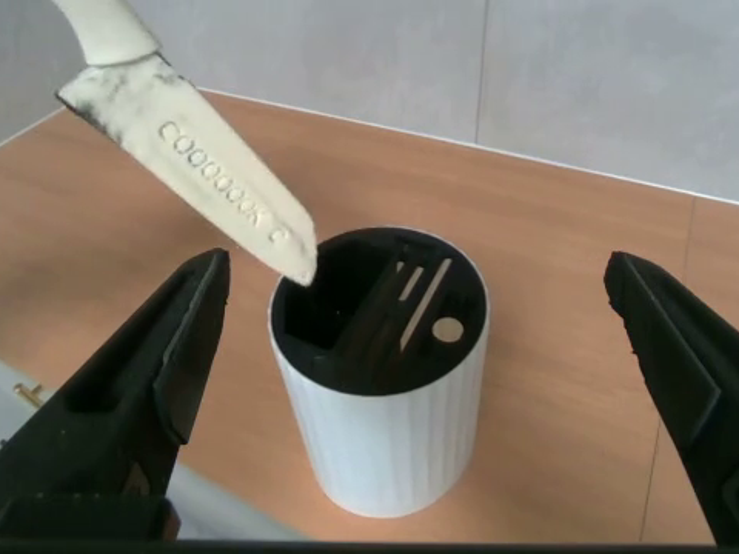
<question>Say the depth of point (599,468).
A) 22.0 cm B) 89.0 cm C) 44.2 cm D) 179.0 cm</question>
<answer>C</answer>
<question>which of point (481,123) and point (2,205) does the camera see from farther away
A) point (481,123) B) point (2,205)</question>
<answer>B</answer>
<question>Point (716,451) nearer to the lens than point (200,45)?
A) No B) Yes</question>
<answer>B</answer>
<question>Compare point (70,197) with point (143,440): which one is closer to the camera?
A) point (70,197) B) point (143,440)</question>
<answer>B</answer>
